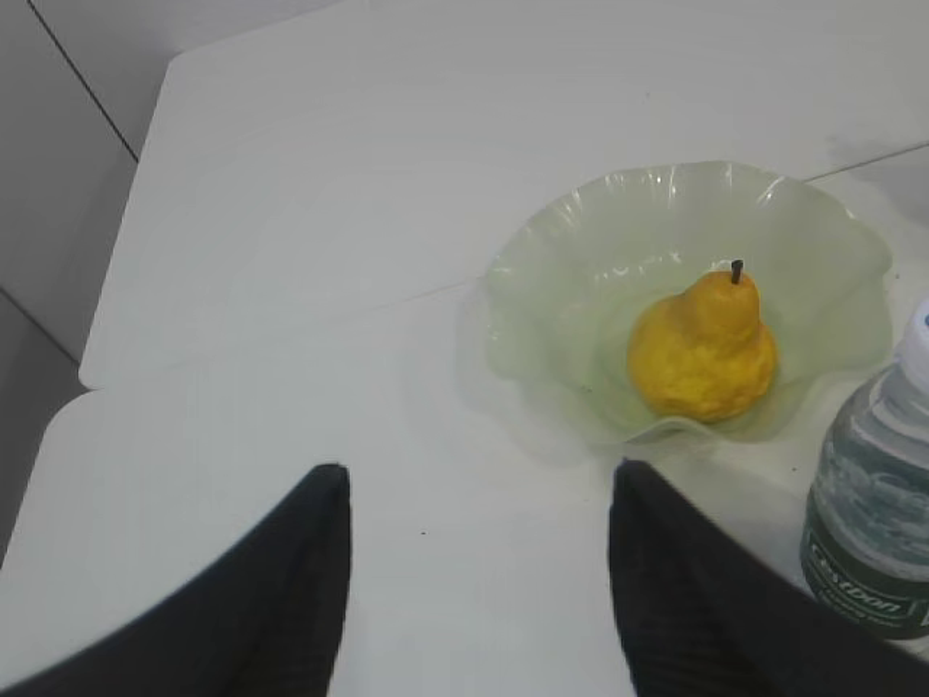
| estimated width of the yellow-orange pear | 7.2 centimeters |
